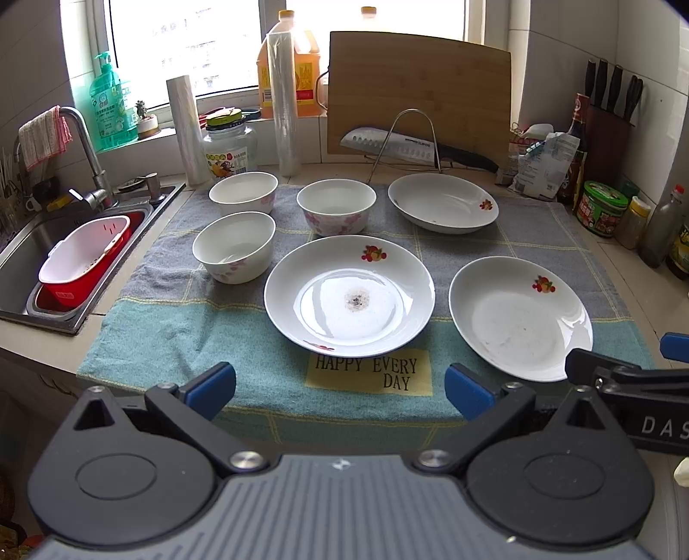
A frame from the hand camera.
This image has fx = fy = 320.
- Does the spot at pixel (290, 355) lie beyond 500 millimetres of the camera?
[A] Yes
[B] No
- B
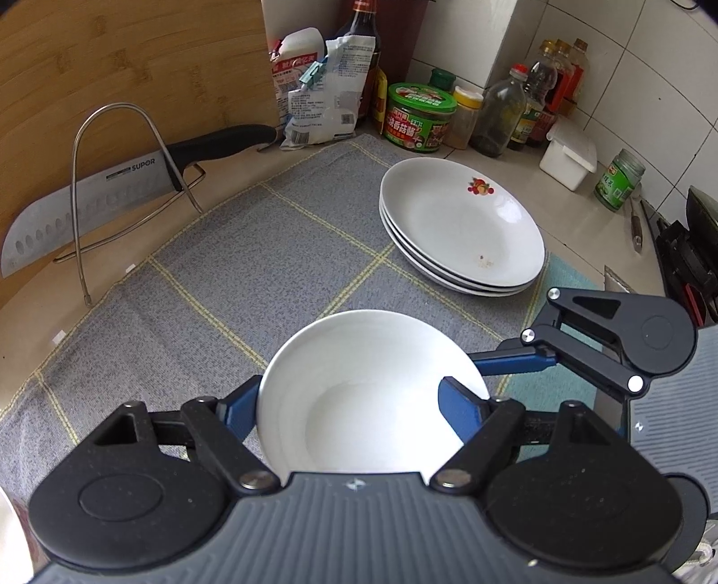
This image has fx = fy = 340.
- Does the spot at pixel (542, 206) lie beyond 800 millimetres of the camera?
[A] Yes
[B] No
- B
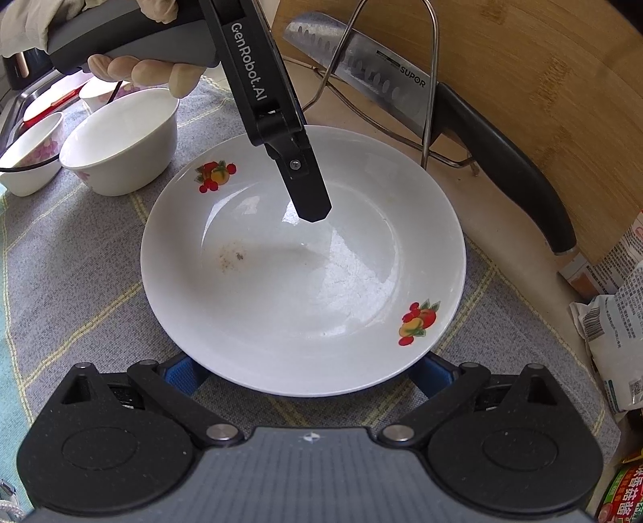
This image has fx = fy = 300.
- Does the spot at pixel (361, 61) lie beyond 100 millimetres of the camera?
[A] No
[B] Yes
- B
